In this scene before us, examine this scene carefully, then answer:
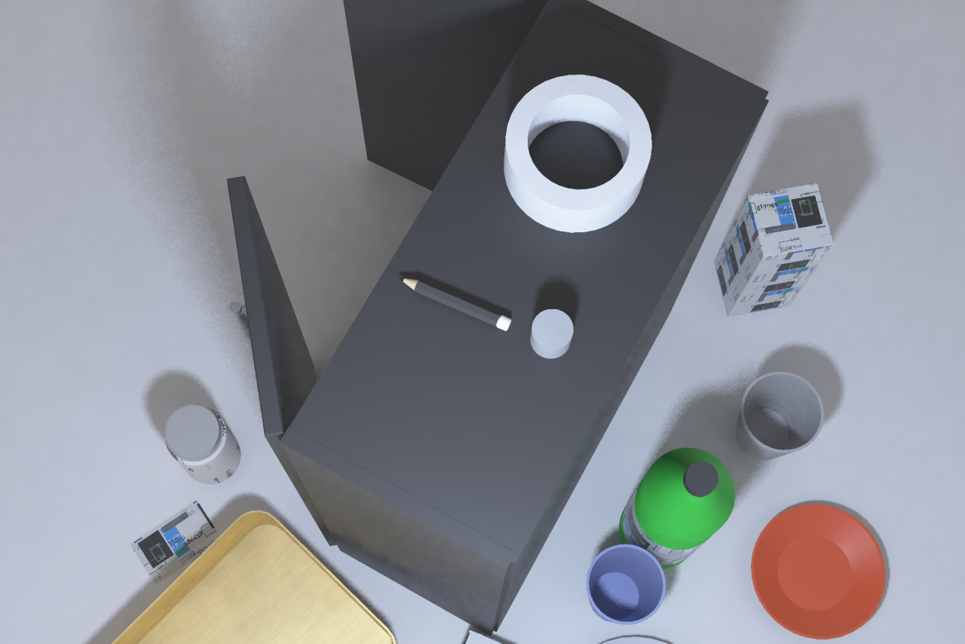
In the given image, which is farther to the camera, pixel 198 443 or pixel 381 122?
pixel 381 122

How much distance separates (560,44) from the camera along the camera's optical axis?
119.4 centimetres

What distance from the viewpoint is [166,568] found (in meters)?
1.649

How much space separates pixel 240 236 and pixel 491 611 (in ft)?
1.517

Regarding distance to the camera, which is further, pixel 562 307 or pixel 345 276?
pixel 345 276

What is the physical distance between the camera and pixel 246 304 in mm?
1130

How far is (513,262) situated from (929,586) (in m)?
0.770

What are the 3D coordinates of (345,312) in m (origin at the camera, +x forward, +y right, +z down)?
(1.734, -0.157, -0.011)

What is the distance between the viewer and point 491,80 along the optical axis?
1.416m

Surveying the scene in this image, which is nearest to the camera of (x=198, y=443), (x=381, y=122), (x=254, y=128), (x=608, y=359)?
(x=608, y=359)

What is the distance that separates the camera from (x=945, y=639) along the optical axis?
1640 millimetres

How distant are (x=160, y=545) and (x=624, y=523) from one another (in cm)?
50.7

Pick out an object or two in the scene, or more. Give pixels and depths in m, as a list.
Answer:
- box (773, 249): 1.535 m
- card (175, 542): 1.657 m

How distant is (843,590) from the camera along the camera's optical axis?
1650 mm

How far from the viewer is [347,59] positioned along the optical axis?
1824mm

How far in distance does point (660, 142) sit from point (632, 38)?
0.299 ft

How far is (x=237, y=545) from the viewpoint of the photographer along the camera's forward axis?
1.655 m

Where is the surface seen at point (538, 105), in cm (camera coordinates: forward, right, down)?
(112.7, 4.2, -16.1)
